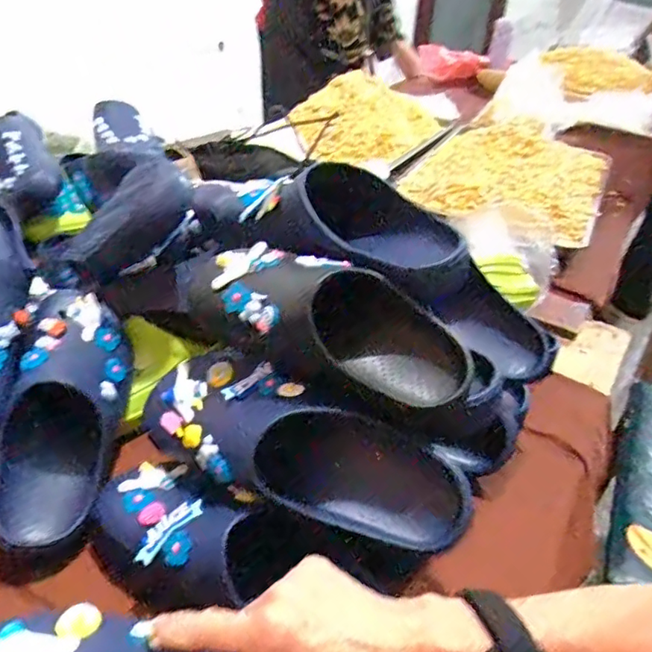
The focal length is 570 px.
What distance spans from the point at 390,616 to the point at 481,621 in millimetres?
49

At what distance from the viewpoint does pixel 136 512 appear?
49.5 centimetres

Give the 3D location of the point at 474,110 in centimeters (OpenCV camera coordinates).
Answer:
(46.5, -67.3, 178.1)

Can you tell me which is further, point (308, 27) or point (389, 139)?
point (308, 27)

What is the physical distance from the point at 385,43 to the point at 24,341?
149.6 cm

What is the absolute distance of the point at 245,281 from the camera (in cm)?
49.8

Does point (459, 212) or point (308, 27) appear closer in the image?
point (459, 212)

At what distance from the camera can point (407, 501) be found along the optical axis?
466 millimetres

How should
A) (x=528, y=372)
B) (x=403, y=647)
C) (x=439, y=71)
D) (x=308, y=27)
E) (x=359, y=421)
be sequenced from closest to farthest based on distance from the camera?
(x=403, y=647) < (x=359, y=421) < (x=528, y=372) < (x=308, y=27) < (x=439, y=71)

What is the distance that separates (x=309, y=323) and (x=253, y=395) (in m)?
0.085

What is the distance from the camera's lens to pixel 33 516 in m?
0.497

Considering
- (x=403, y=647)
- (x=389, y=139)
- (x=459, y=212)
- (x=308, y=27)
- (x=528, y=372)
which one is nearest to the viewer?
(x=403, y=647)

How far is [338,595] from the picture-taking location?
0.323m

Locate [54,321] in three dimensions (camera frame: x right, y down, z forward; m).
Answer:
(-0.271, -0.004, 0.568)

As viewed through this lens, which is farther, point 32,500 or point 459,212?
point 459,212

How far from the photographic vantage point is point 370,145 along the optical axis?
128.3 cm

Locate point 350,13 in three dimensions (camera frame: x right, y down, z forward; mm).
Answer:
(66, -846, 1544)

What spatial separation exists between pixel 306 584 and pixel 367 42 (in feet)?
5.175

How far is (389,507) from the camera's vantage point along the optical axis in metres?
0.469

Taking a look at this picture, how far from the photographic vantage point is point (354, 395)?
470 millimetres

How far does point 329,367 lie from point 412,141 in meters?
1.071

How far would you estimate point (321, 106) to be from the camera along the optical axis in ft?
4.161

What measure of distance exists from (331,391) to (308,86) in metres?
1.438
